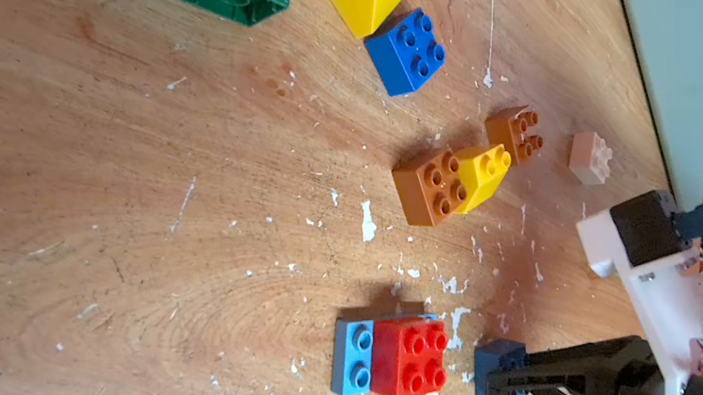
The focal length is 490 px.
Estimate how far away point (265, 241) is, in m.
0.21
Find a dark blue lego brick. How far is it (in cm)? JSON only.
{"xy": [407, 54], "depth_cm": 25.1}
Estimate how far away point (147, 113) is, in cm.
17.9
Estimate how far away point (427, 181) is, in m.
0.26
